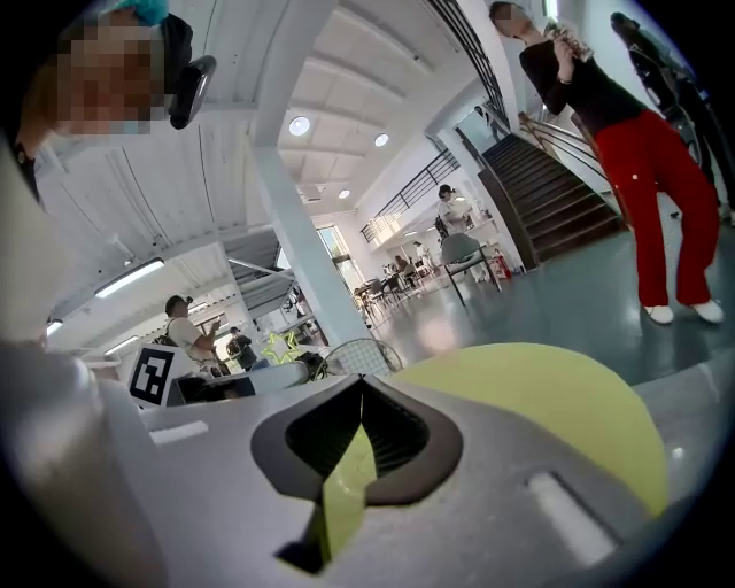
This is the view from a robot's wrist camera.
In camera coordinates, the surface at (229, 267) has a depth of 106 cm.
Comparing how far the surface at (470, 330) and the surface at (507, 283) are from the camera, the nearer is the surface at (470, 330).
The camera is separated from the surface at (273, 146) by 125 cm.
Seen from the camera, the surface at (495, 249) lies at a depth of 189 cm.
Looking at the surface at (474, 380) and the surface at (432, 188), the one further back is the surface at (432, 188).
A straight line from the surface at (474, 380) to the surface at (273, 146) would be 211 cm long.
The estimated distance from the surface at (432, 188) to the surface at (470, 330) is 569 cm.
